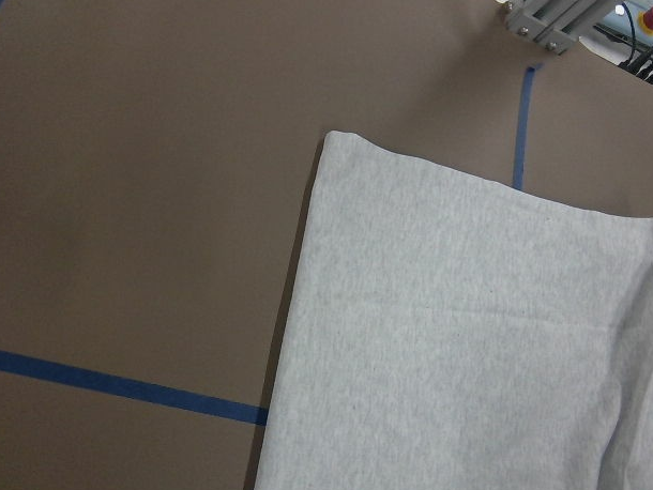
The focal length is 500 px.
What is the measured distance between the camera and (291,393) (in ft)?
0.98

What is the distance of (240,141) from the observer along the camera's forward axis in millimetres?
341

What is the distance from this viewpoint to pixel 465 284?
37.3 cm

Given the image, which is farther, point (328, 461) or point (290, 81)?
point (290, 81)

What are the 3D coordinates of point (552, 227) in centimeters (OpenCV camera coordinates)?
(19.0, -1.5, 41.7)

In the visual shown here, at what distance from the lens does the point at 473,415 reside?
0.34 meters

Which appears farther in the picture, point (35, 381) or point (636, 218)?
point (636, 218)

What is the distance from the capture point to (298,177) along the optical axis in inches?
13.75

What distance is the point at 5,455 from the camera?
0.828 feet

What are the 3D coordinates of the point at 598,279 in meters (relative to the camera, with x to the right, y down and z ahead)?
(0.231, 0.030, 0.420)

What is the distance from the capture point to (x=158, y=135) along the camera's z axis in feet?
1.06

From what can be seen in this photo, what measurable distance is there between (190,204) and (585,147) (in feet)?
1.17

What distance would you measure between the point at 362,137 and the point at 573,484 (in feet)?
0.96

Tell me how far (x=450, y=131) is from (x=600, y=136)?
0.550ft

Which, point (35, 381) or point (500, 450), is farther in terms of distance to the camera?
point (500, 450)

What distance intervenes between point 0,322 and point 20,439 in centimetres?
6.2

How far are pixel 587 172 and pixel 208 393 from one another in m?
0.38

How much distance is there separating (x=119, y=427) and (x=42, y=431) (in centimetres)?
3.8

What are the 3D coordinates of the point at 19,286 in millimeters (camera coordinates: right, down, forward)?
(-169, 23, 274)

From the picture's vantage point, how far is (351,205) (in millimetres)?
357

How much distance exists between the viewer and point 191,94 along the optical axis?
33.8 cm

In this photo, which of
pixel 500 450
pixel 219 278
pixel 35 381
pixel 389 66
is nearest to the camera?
pixel 35 381

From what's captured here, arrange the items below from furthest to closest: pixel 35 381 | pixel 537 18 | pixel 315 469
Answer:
pixel 537 18 > pixel 315 469 > pixel 35 381
